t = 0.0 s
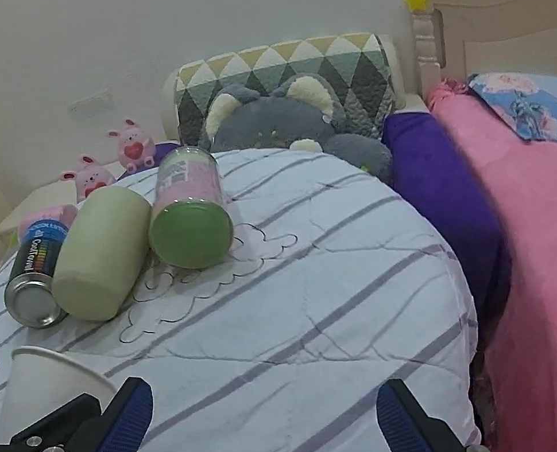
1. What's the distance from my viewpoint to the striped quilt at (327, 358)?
~18.6 cm
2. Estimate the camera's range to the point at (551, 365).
~31.1 cm
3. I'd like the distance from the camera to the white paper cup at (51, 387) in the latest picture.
~13.4 cm
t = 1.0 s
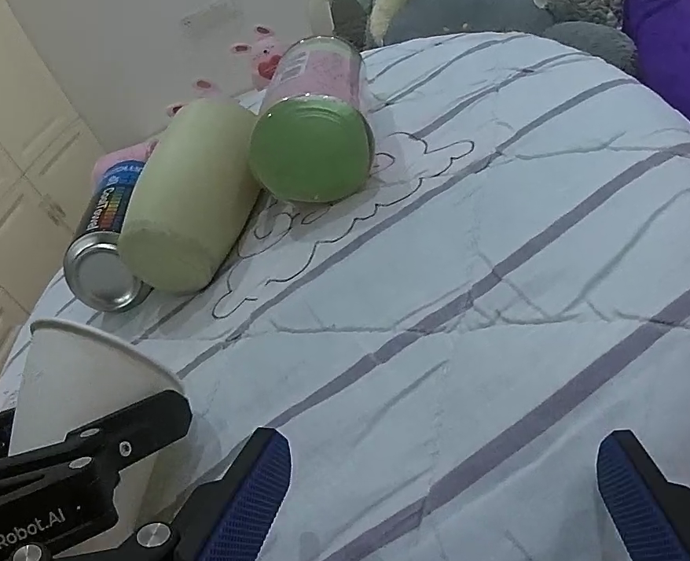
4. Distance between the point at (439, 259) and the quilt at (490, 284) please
~2.8 cm
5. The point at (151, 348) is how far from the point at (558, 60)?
~30.0 cm
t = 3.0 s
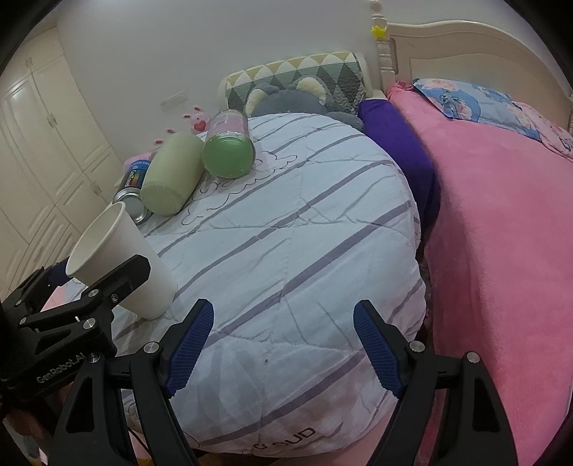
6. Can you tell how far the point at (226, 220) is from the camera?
~21.3 cm
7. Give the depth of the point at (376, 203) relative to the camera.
~17.4 cm
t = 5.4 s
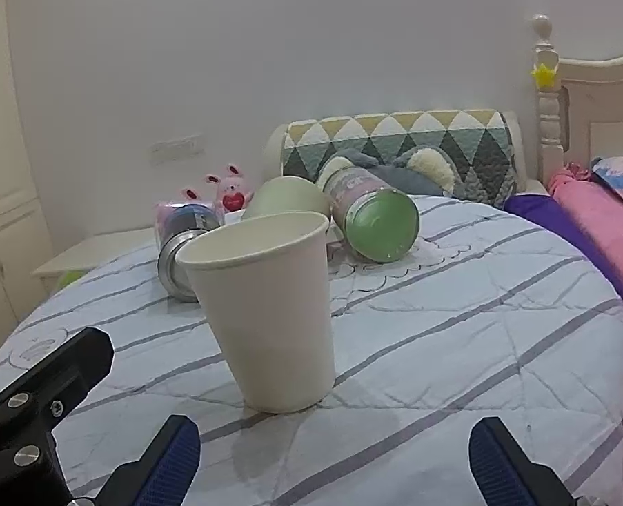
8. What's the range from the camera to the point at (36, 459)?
~7.0 cm
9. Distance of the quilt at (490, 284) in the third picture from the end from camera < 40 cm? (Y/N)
Y
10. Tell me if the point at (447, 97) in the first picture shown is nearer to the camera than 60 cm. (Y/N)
N
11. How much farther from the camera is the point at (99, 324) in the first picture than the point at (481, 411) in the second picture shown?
12.1 cm
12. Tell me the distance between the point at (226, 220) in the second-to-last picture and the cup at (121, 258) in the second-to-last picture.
~11.3 cm
